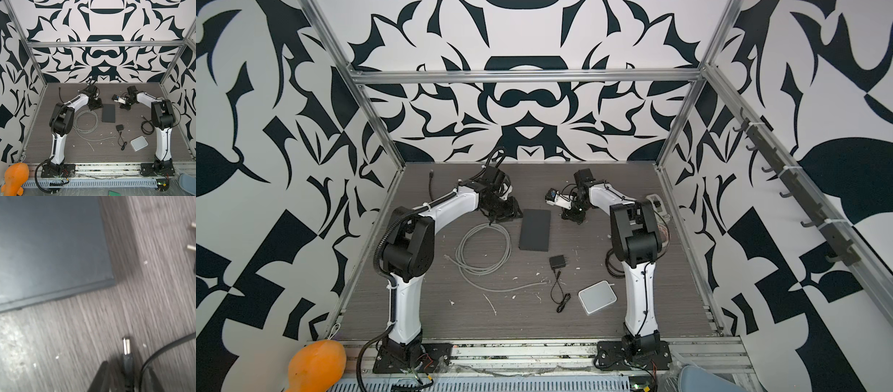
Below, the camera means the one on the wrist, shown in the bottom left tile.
(1) So how far is the plug at [127, 352] from pixel [31, 273]? Use cm. Answer in a sentence.
Solution: That's roughly 6.9cm.
(2) Depth estimate for the plug at [127, 352], please. Use cm. Tell me briefly.
Solution: Somewhere near 9.3cm.
(3) Out of pixel [118, 245] and pixel [50, 231], which one is the farther away? Answer in a sentence.
Solution: Pixel [118, 245] is deeper.
(4) For this image, determine the depth of pixel [20, 283]. Use cm. Tell me briefly.
Solution: 7.8cm from the camera.
(5) At what distance from the camera does pixel [186, 196] appear? Use cm. Answer in a sentence.
Solution: The camera is 9.0cm from pixel [186, 196].
(6) What is the Euclidean distance between pixel [155, 249] and pixel [50, 231]? Use cm. Tell me briefly.
Solution: approx 6.4cm
(7) Range to pixel [31, 273]? Use cm. Answer in a sentence.
Solution: I'd say 7.7cm.
